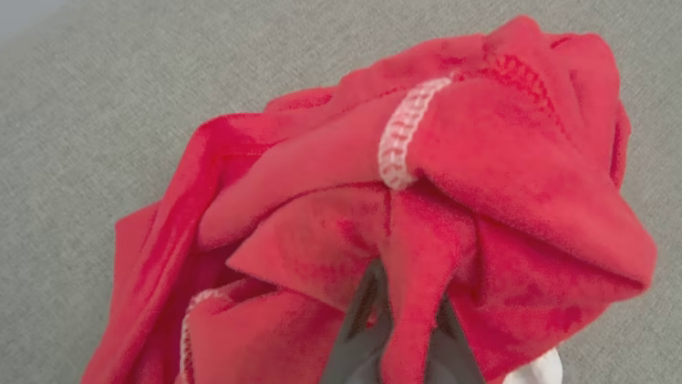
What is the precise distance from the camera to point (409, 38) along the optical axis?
26.8cm

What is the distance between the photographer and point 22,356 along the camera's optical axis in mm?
205

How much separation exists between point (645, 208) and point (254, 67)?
24.0 cm

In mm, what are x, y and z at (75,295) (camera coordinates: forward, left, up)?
(214, 117, -46)

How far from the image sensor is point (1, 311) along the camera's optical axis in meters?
0.213

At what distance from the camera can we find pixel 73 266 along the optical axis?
21.9 centimetres

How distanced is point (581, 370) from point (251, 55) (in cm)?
24.4

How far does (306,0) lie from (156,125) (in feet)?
0.383

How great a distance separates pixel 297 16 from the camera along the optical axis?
276mm

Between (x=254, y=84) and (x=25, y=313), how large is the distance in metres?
0.150

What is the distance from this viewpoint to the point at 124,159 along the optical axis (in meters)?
0.239

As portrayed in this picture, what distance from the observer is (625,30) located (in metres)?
0.285

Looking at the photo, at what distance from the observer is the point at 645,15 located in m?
0.292

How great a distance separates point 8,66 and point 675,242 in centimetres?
39.2

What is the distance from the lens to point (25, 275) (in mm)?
218

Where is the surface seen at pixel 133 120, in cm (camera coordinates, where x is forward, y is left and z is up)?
(24.8, 10.6, 3.7)

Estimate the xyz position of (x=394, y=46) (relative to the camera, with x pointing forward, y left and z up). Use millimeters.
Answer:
(265, -32, 87)
